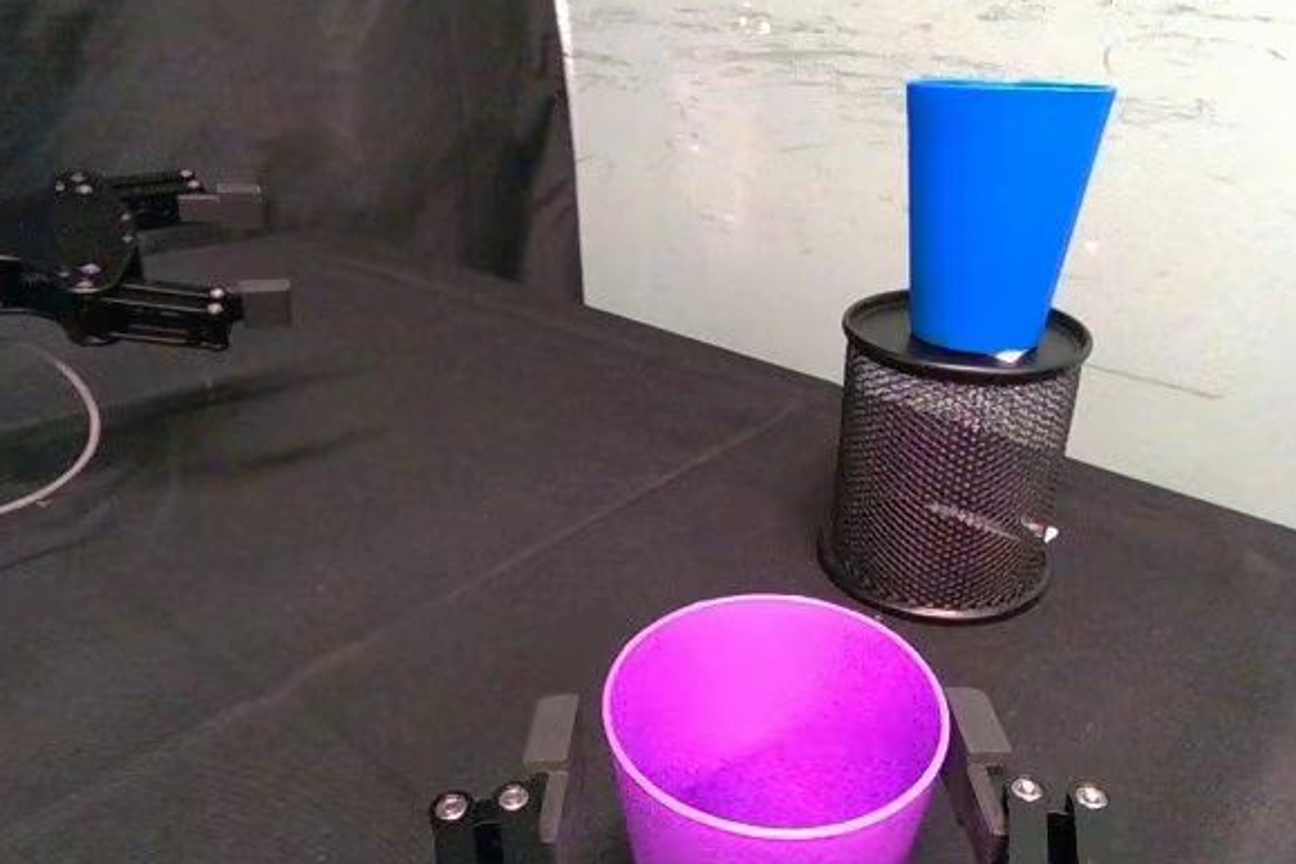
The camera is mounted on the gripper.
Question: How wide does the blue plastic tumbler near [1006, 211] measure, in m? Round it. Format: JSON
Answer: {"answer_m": 0.05}

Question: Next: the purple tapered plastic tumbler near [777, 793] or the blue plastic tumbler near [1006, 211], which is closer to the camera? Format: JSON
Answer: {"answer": "purple tapered plastic tumbler"}

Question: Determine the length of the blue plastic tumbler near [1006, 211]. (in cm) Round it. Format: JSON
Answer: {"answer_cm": 9}

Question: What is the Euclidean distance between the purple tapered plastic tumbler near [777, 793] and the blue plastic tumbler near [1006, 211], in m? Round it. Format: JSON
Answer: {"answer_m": 0.18}

